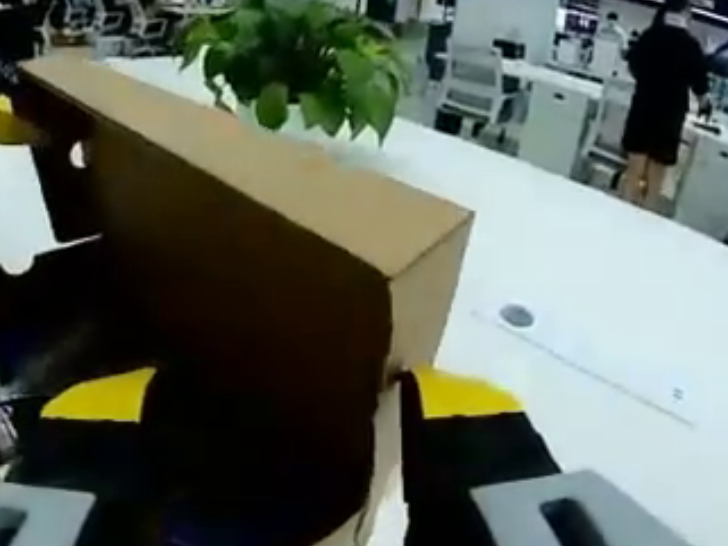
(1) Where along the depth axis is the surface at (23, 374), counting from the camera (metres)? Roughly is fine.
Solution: Approximately 0.28 metres.
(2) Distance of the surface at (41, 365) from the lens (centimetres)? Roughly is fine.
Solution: Approximately 29 centimetres.
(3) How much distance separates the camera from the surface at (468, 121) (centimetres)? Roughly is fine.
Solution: Approximately 339 centimetres.
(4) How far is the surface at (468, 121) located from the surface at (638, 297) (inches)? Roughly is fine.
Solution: Approximately 120 inches.
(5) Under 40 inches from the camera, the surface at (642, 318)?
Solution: Yes.
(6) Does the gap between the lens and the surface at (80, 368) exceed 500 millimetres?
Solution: No.
